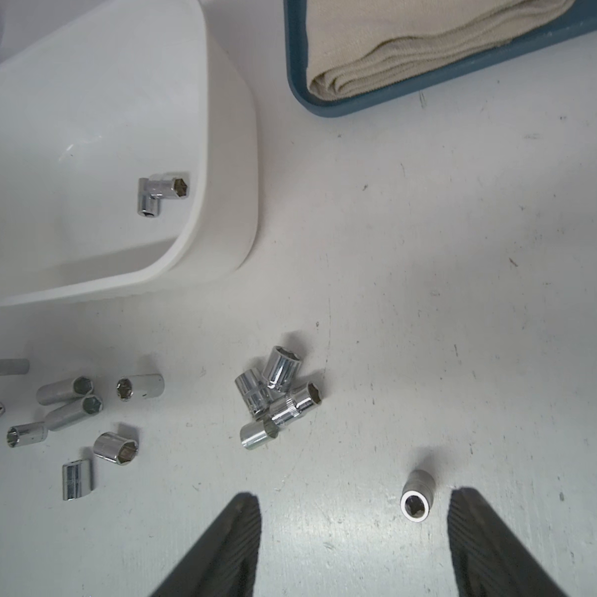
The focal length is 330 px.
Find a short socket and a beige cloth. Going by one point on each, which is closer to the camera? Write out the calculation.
Short socket: at (115, 448), depth ≈ 23.6 cm
Beige cloth: at (376, 42), depth ≈ 17.9 cm
Compare the depths: 17.9 < 23.6
Closer: beige cloth
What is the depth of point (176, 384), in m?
0.236
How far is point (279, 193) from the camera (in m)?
0.220
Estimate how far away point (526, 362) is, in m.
0.162
